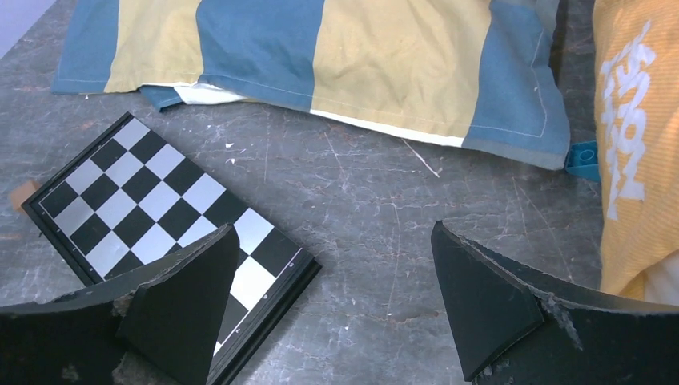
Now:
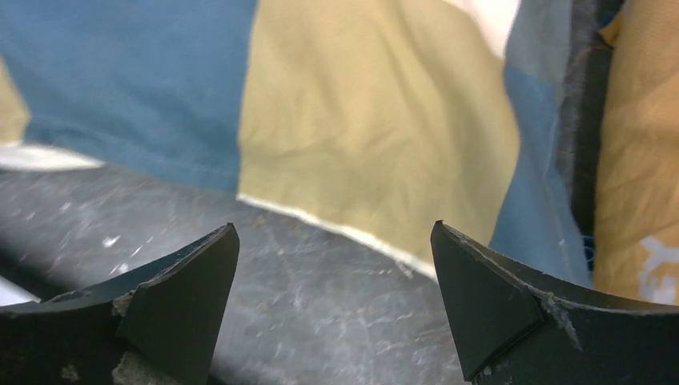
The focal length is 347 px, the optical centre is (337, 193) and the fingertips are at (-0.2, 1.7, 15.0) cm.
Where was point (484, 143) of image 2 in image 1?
[472, 41]
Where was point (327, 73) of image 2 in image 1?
[367, 16]
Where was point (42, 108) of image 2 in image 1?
[209, 63]
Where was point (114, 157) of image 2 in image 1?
[241, 89]
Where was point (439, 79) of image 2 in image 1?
[440, 6]
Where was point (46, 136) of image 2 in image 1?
[208, 79]
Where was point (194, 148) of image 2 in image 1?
[287, 78]
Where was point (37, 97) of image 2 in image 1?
[208, 54]
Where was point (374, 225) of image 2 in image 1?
[401, 119]
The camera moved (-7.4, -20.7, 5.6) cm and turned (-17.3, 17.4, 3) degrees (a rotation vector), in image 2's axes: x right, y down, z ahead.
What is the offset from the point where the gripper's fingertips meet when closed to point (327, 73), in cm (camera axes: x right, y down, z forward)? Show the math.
In image 1: (367, 16)
Lens distortion: small
With the camera's turn undone = (367, 16) rotated by (17.3, -17.4, -3) degrees = (238, -153)
Disparity in y = -153 - 73 = -226 px
Pixels from centre = -153 - 193 = -346 px
Depth = (focal length * move down - pixels from centre * move ahead) / disparity = (347 * (-20.7) - (-346) * 5.6) / (-226) = (-7182.9 - (-1937.6)) / (-226) = -5245.3 / (-226) = 23.2 cm
Right of the camera = (x - centre x) * depth / focal length = (327 - 337) * 23.2 / 347 = -0.7 cm
Down from the camera = (y - centre y) * depth / focal length = (73 - 193) * 23.2 / 347 = -8.0 cm
Offset = (right, down, depth) - fingertips = (-0.7, -8.0, 23.2) - (-0.2, 1.7, 15.0) = (-0.5, -9.7, 8.2) cm
Would the fingertips close on that exact spot? no
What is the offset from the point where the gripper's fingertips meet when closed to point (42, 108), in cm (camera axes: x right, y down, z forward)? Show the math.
In image 1: (209, 63)
Lens distortion: small
With the camera's turn undone = (209, 63) rotated by (17.3, -17.4, -3) degrees = (8, -112)
Disparity in y = -112 - 108 = -220 px
Pixels from centre = -112 - 193 = -305 px
Depth = (focal length * move down - pixels from centre * move ahead) / disparity = (347 * (-20.7) - (-305) * 5.6) / (-220) = (-7182.9 - (-1708)) / (-220) = -5474.9 / (-220) = 24.9 cm
Right of the camera: about -21.4 cm
Down from the camera: about -6.2 cm
Offset = (right, down, depth) - fingertips = (-21.4, -6.2, 24.9) - (-0.2, 1.7, 15.0) = (-21.2, -7.9, 9.9) cm
Would the fingertips close on that exact spot? no
